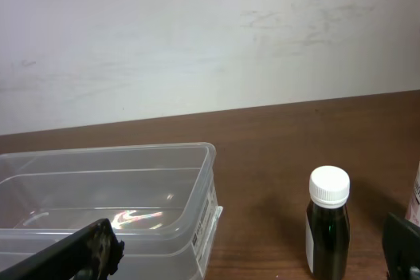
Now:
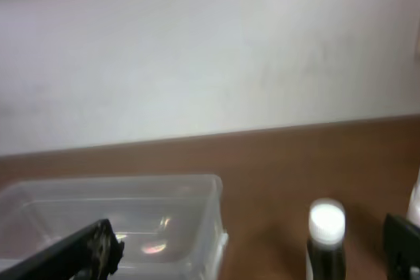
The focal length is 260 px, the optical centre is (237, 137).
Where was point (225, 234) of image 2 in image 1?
[220, 207]
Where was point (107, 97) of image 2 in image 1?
[100, 73]
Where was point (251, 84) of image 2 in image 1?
[249, 59]
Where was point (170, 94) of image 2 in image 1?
[165, 70]
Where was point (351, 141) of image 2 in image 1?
[353, 117]
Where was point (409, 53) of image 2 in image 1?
[417, 24]
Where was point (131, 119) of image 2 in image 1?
[125, 96]
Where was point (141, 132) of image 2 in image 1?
[136, 110]
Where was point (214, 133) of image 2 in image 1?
[212, 111]
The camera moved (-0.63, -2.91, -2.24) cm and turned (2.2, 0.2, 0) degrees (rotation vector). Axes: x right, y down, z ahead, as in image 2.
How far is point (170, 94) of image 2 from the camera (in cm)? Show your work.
Same point in image 1: (165, 70)
Lens distortion: small
Without the rotation = (165, 70) rotated by (-2.2, -0.2, 0) degrees = (165, 80)
Parallax in y = 80 - 94 = -14 px
Pixels from centre = 80 - 137 = -57 px
Depth = (focal length * move down - pixels from centre * move ahead) / parallax = (260 * (-2.91) - (-57) * (-2.24)) / (-14) = (-756.6 - 127.68) / (-14) = -884.28 / (-14) = 63.2 cm
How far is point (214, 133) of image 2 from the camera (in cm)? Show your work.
Same point in image 1: (212, 111)
Lens distortion: small
Without the rotation = (212, 111) rotated by (-2.2, -0.2, 0) degrees = (211, 121)
Parallax in y = 121 - 133 = -12 px
Pixels from centre = 121 - 137 = -16 px
Depth = (focal length * move down - pixels from centre * move ahead) / parallax = (260 * (-2.91) - (-16) * (-2.24)) / (-12) = (-756.6 - 35.84) / (-12) = -792.44 / (-12) = 66.0 cm
